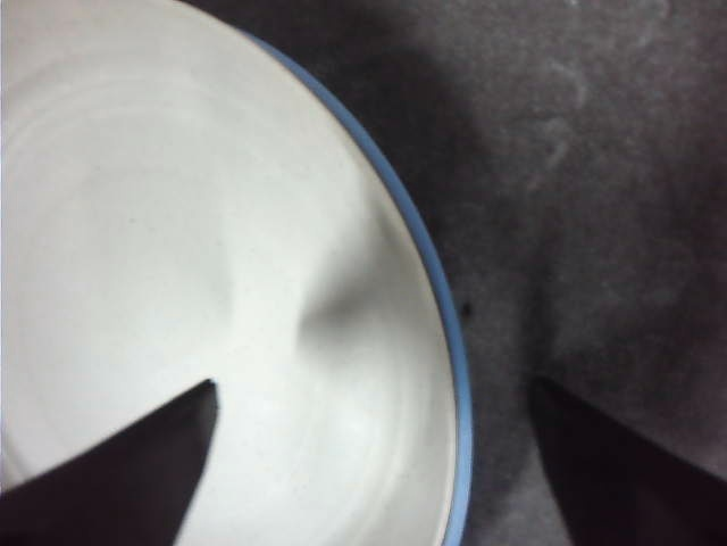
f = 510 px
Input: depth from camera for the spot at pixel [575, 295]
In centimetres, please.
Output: 11.9 centimetres
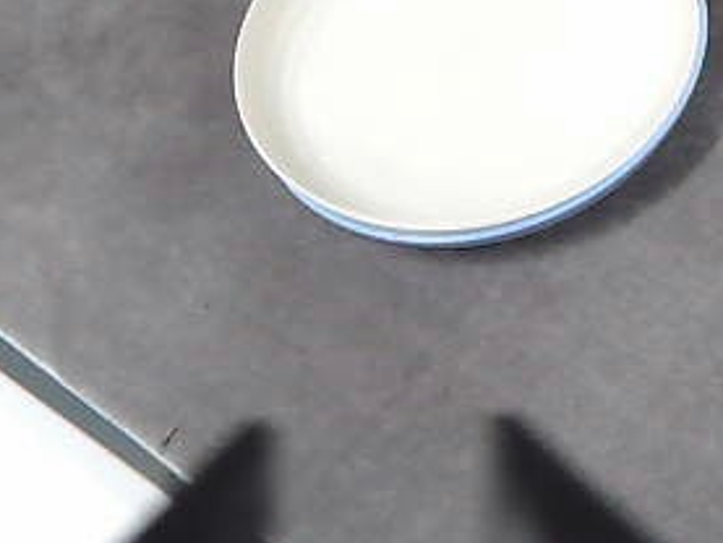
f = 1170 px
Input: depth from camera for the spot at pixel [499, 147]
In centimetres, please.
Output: 48.5 centimetres
